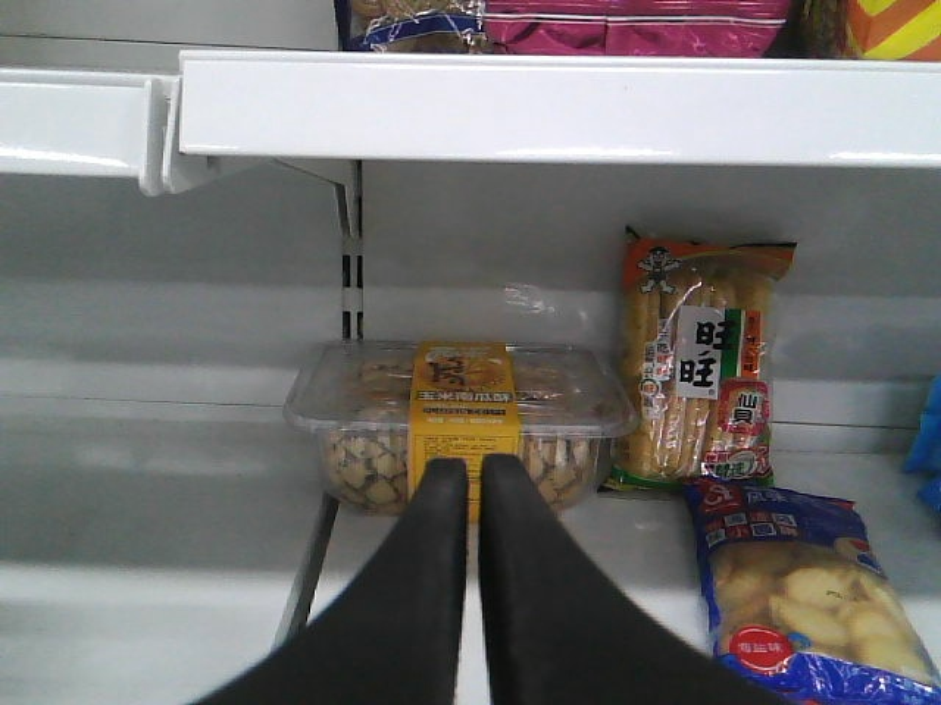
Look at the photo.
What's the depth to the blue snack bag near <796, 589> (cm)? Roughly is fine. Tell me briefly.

I'd say 41 centimetres.

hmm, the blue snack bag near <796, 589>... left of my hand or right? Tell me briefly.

Confirmed: right.

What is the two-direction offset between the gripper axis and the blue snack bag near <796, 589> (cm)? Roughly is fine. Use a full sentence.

It's 19 centimetres right and 21 centimetres down in the gripper's frame.

